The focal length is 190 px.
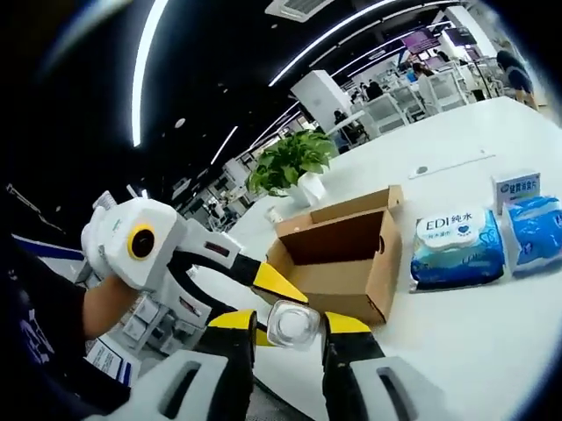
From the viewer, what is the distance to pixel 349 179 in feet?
2.344

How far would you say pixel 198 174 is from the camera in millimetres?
5444

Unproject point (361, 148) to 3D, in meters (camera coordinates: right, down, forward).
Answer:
(0.422, -0.454, 0.966)

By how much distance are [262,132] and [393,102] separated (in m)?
4.576

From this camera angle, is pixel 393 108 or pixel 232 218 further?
pixel 232 218

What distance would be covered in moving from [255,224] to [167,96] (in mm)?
2828

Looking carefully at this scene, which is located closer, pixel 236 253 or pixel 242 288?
pixel 236 253

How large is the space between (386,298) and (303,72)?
19.231 feet

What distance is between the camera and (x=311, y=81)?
4.145 m

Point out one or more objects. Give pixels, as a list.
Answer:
- cap (292, 324)
- white table (474, 324)

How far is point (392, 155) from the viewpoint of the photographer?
23.96 inches

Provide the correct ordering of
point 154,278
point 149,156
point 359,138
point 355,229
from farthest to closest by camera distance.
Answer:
point 359,138 → point 149,156 → point 355,229 → point 154,278

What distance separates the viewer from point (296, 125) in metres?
5.492

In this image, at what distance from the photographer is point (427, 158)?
0.430m

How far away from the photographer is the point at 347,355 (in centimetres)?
6.0

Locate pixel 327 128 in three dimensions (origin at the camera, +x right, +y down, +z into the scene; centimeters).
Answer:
(111.6, -289.3, 489.4)

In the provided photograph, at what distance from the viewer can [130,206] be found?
0.314ft

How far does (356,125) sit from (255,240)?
4.129 metres
